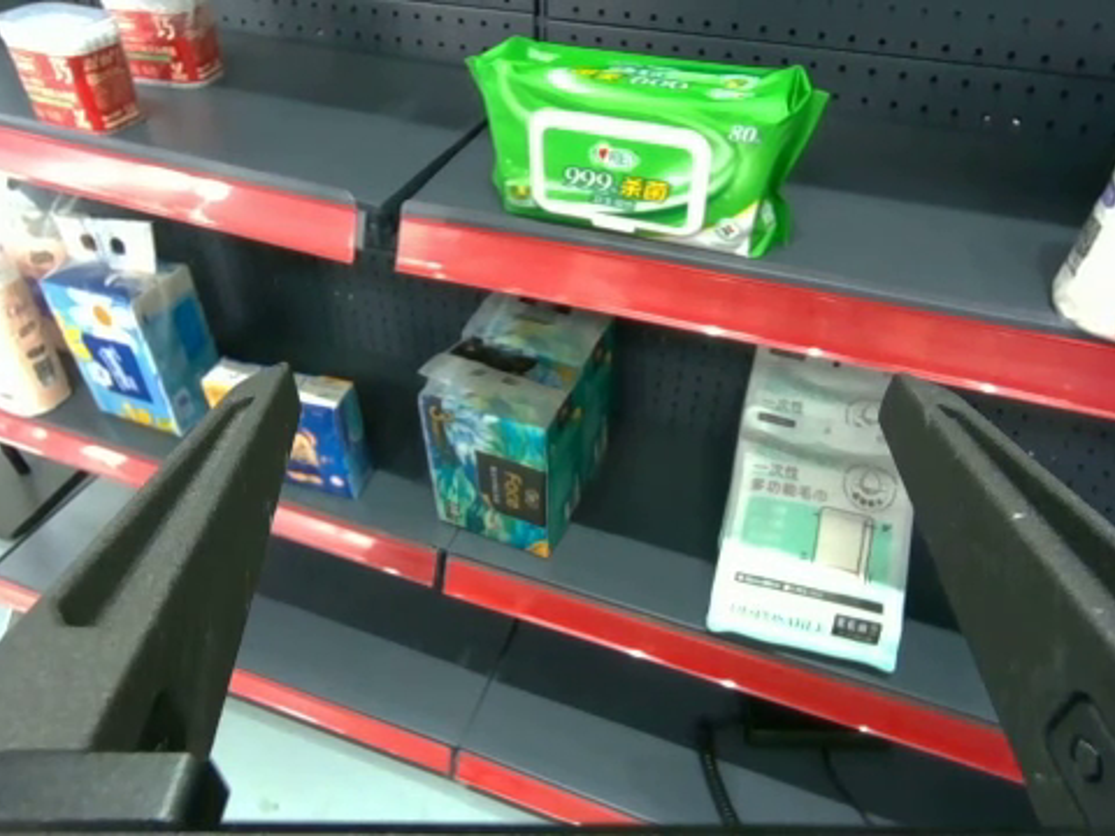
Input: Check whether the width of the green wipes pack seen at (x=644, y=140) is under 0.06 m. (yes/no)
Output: no
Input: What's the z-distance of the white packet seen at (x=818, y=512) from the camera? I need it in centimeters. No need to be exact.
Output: 73 cm.
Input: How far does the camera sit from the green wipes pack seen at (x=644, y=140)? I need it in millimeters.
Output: The camera is 450 mm from the green wipes pack seen at (x=644, y=140).
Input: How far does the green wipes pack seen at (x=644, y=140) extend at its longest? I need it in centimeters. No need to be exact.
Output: My estimate is 19 cm.
